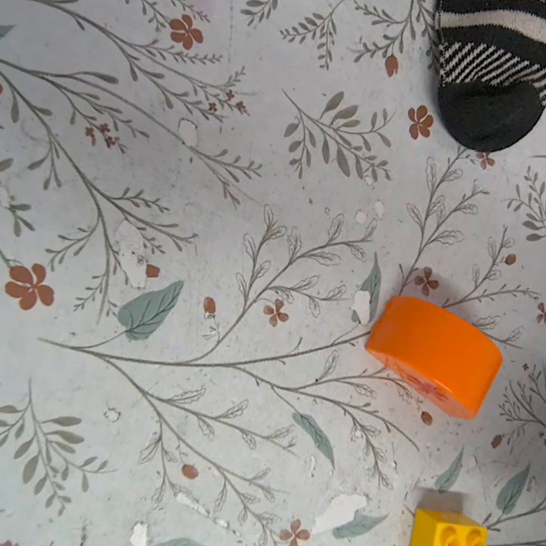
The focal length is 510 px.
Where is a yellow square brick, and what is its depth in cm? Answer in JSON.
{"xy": [446, 541], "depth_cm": 25.1}
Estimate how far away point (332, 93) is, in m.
0.252
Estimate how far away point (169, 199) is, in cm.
22.8
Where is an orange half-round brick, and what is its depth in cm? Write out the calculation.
Pixel: (446, 358)
Opposite edges: (381, 317), (489, 389)
Apparent size = √((489 − 381)² + (389 − 317)²) = 130 px
Real size ≈ 5.9 cm
Distance = focal length × real size / apparent size = 510 × 5.9 / 130 = 23.1 cm
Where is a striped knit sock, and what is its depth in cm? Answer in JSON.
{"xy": [502, 35], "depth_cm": 26.6}
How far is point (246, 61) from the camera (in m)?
0.239
